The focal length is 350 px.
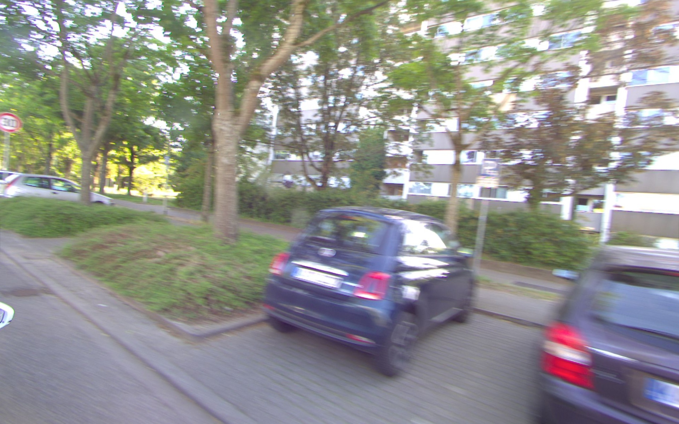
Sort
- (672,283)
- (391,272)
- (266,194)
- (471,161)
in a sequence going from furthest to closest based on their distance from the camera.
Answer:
(471,161)
(266,194)
(391,272)
(672,283)

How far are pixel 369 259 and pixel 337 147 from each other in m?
15.8

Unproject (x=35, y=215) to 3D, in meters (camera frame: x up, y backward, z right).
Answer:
(0.15, -8.83, -7.73)

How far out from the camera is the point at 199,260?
203 inches

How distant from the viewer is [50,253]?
6968 millimetres

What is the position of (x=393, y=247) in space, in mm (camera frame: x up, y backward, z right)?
(-241, -3325, 499)

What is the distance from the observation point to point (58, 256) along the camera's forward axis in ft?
21.3

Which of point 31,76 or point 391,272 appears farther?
point 31,76

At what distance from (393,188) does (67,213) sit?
121 feet

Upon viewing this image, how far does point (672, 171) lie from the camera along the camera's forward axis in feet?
78.6

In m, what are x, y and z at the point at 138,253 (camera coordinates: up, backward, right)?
(-0.47, -5.31, -3.08)

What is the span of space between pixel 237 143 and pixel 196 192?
17069 millimetres

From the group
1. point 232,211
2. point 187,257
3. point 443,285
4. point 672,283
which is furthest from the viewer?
point 232,211

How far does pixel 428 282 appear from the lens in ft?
11.8

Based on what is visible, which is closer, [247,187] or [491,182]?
[491,182]

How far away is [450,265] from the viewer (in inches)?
164

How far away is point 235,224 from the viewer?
6.67 m

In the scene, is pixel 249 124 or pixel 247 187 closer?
pixel 249 124

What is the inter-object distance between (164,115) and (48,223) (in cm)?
657

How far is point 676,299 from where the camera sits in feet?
6.87

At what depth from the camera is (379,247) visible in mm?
3245

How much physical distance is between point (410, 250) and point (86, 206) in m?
11.6

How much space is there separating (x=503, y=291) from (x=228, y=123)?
649 cm
